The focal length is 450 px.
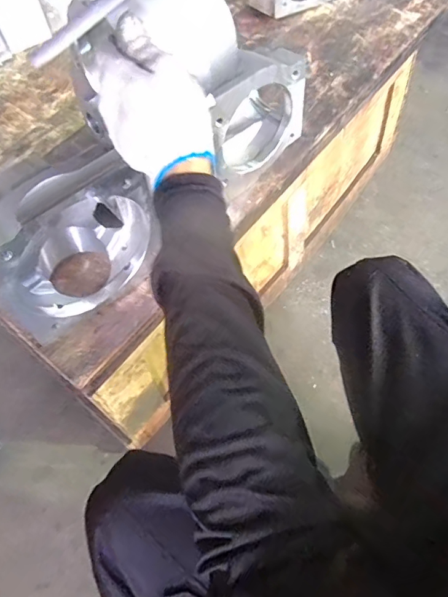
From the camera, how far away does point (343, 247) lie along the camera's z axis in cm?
120.9

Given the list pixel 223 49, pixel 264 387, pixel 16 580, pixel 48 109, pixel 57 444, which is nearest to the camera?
pixel 264 387

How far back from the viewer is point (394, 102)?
118.8 cm

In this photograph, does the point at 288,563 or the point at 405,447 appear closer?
the point at 288,563

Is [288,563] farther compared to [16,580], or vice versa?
[16,580]

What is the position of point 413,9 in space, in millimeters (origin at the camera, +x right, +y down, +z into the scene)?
(380, -578, 863)

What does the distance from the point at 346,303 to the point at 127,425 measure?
45.5cm

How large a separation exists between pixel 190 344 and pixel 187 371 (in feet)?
0.051

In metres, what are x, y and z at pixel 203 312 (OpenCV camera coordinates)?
(-0.013, 0.007, 0.279)

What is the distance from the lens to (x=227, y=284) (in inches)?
11.43

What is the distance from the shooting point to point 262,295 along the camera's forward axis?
1082 mm

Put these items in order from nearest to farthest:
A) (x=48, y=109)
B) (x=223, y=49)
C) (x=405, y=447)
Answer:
(x=223, y=49)
(x=405, y=447)
(x=48, y=109)

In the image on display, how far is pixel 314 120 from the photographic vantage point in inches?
28.19

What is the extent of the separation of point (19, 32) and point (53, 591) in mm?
1102

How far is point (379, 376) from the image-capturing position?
0.560 m

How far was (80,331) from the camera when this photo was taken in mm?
558

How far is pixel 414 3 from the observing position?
0.872m

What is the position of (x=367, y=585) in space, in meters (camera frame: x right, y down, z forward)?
(0.070, 0.139, 0.245)

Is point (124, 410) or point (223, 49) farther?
point (124, 410)

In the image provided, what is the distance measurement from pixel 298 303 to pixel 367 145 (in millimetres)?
472

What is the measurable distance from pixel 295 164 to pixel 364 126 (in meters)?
0.556

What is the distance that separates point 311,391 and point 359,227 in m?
0.493

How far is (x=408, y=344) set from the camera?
1.855 ft
